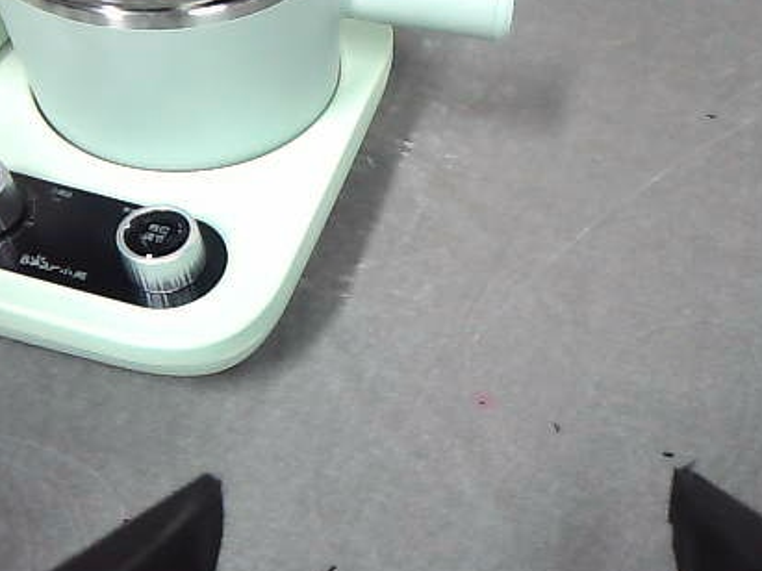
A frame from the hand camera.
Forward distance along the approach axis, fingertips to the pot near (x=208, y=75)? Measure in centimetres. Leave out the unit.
25.8
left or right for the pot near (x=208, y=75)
left
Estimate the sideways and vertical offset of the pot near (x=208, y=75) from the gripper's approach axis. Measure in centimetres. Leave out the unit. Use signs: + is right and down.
-9.9, -3.3
